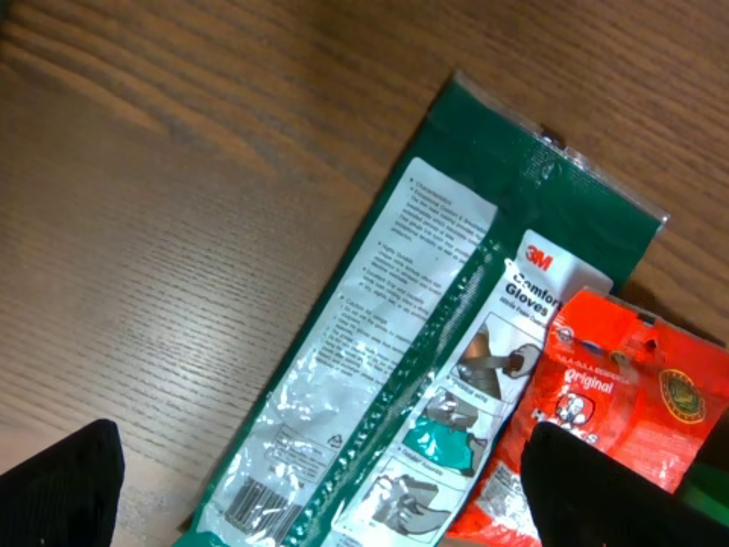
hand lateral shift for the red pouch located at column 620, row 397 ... right: 15.3 cm
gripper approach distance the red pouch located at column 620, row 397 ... 12.5 cm
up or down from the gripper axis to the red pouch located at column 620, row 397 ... down
